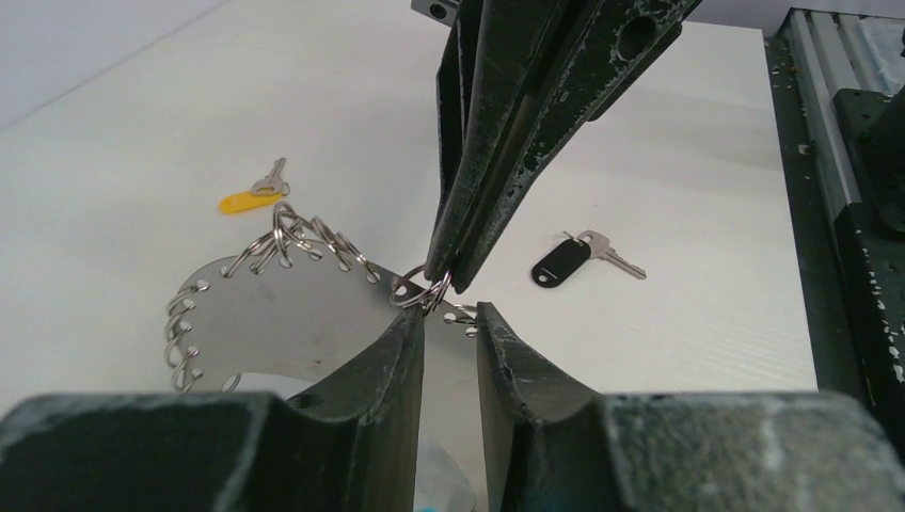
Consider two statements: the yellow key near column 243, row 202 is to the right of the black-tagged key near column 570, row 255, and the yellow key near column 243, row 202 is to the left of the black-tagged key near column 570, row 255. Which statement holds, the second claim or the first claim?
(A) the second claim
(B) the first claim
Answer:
(A)
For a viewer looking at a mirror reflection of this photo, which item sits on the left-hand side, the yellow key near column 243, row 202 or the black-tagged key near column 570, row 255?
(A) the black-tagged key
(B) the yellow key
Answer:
(A)
